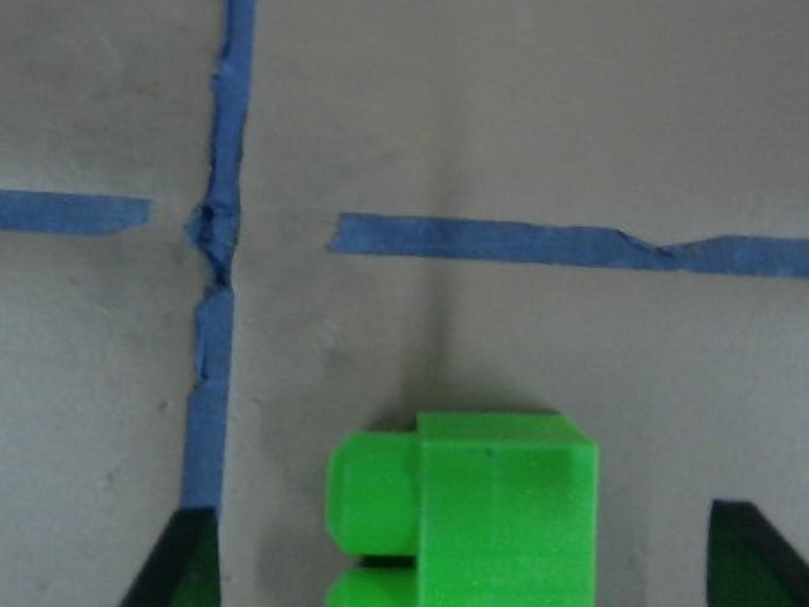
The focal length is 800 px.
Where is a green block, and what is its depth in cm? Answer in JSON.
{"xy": [483, 497], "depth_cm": 16.8}
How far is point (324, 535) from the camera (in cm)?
20.2
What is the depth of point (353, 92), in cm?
20.3
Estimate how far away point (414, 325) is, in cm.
20.3
